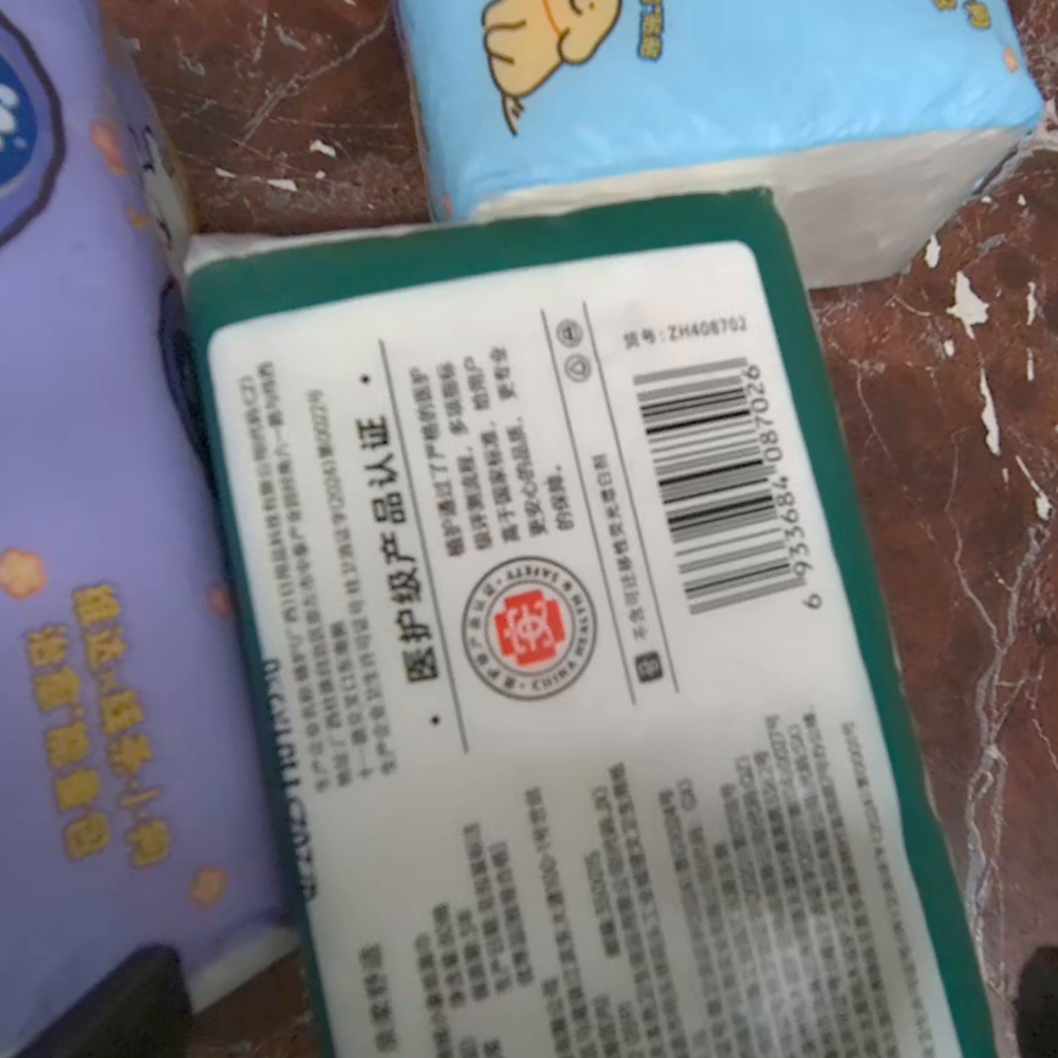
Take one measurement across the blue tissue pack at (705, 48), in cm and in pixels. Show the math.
Real size: about 10.0 cm
Edges: (402, 48), (1023, 48)
Apparent size = 1023 - 402 = 621 px
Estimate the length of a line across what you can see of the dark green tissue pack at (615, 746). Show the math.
Real size: about 8.3 cm
Edges: (279, 812), (902, 691)
Apparent size = sqrt((902 - 279)^2 + (812 - 691)^2) = 635 px
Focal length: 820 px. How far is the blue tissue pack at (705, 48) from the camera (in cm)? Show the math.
Depth = focal length * real size / apparent size = 820 * 10.0 / 621 = 13.2 cm
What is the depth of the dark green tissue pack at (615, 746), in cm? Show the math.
Depth = focal length * real size / apparent size = 820 * 8.3 / 635 = 10.7 cm
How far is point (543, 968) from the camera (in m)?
0.10
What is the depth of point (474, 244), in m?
0.11
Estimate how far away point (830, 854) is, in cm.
10.9
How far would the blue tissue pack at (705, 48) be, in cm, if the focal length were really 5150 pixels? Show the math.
Depth = focal length * real size / apparent size = 5150 * 10.0 / 621 = 82.9 cm
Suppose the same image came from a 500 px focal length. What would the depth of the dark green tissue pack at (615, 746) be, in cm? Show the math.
Depth = focal length * real size / apparent size = 500 * 8.3 / 635 = 6.5 cm
